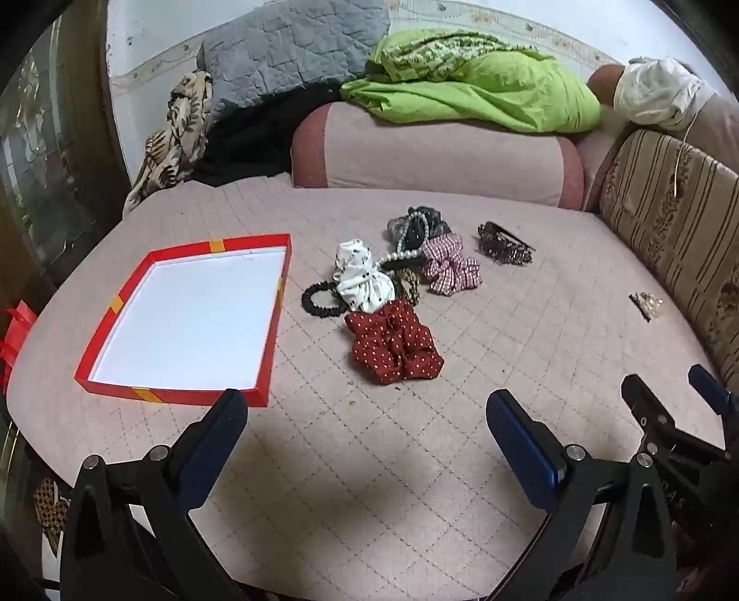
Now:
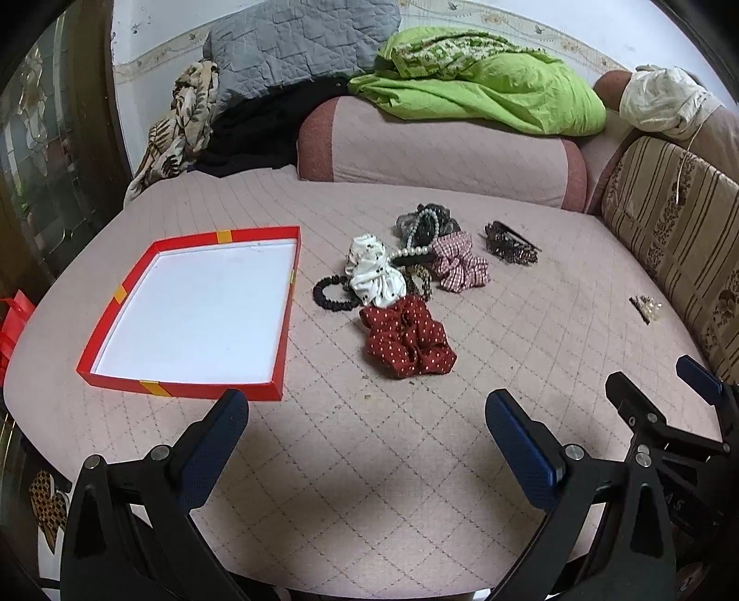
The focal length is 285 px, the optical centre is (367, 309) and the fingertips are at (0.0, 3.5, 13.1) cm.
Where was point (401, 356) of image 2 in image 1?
[384, 362]
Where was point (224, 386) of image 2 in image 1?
[214, 391]
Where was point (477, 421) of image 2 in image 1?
[465, 426]
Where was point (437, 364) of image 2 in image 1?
[422, 369]
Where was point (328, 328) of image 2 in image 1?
[316, 334]
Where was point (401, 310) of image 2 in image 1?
[387, 315]
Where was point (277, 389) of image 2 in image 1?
[263, 395]
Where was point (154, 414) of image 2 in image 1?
[147, 420]
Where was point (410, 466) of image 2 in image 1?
[394, 473]
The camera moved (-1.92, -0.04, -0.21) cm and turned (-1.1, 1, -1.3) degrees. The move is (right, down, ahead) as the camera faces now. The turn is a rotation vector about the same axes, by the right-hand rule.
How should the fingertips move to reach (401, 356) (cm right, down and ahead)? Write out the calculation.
In image 1: (384, 362)
Lens distortion: small
With the camera's turn undone = (384, 362) rotated by (1.1, -1, 1.3) degrees = (378, 357)
Shift in x = 378 - 401 = -23 px
Pixels from centre = 378 - 367 = 11 px
Depth = (focal length · move right - pixels from centre · move ahead) / shift = (285 · (-1.92) - 11 · (-0.21)) / (-23) = (-547.2 - (-2.31)) / (-23) = -544.89 / (-23) = 23.7 cm
Right of the camera = (x - centre x) · depth / focal length = (401 - 367) · 23.7 / 285 = 2.8 cm
Down from the camera = (y - centre y) · depth / focal length = (356 - 309) · 23.7 / 285 = 3.9 cm
Offset = (right, down, depth) - fingertips = (2.8, 3.9, 23.7) - (0.0, 3.5, 13.1) = (2.8, 0.4, 10.6) cm
Between the fingers? no
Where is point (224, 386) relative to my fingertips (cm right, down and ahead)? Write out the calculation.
In image 1: (214, 391)
Lens distortion: too large to triangulate
Estimated depth ≈ 21.4 cm
Right of the camera ≈ -12.2 cm
Down from the camera ≈ 6.5 cm
Offset = (right, down, depth) - fingertips = (-12.2, 6.5, 21.4) - (0.0, 3.5, 13.1) = (-12.2, 3.0, 8.3) cm
Between the fingers? no
